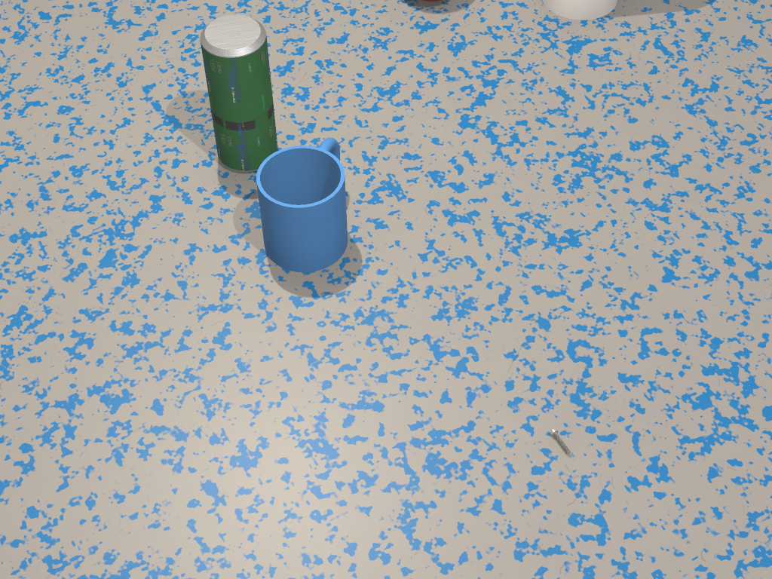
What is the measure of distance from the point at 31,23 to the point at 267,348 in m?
0.48

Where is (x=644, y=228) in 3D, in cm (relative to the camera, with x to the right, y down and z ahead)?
(21.6, -5.1, 103.1)

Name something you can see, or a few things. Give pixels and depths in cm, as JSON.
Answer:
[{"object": "can", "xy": [240, 90], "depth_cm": 100.3}]

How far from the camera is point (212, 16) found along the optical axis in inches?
48.00

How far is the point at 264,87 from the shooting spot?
1.02m

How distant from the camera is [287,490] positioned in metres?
0.87

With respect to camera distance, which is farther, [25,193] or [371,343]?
[25,193]

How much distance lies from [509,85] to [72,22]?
0.43m

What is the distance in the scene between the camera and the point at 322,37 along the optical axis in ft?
3.93

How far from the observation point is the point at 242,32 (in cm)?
99.0

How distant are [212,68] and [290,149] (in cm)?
9.2

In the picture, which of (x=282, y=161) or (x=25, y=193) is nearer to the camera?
(x=282, y=161)

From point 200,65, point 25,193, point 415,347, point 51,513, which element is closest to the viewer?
point 51,513

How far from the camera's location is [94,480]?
0.88m

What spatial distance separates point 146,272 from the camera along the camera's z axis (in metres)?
1.00

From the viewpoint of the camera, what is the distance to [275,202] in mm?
948

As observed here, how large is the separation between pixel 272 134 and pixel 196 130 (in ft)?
0.29

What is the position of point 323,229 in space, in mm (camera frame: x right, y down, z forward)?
(-49, -47, 970)
